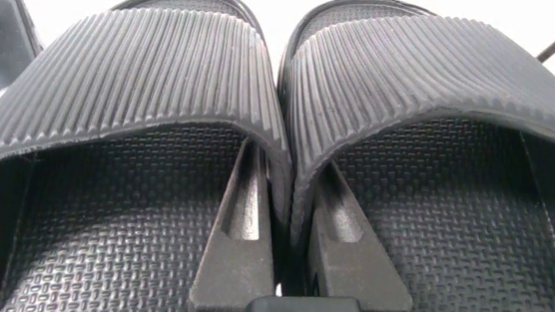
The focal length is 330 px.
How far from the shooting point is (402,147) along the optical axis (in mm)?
114

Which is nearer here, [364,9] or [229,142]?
[229,142]

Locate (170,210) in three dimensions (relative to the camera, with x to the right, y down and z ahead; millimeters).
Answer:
(-35, 18, 104)

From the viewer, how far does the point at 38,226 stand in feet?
0.325

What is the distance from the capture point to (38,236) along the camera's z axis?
0.321 ft

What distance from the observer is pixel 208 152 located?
0.369 ft

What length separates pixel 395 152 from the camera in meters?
0.114

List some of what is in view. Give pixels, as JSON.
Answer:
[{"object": "black slippers", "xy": [142, 99]}]

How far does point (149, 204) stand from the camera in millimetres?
105

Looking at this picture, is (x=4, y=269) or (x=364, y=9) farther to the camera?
(x=364, y=9)

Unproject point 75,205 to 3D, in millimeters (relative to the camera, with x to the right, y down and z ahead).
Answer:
(-67, 17, 104)

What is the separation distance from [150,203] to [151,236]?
11 mm

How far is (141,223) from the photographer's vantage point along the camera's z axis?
103mm

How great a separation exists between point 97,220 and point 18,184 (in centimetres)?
2.6

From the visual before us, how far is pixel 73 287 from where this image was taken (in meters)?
0.091
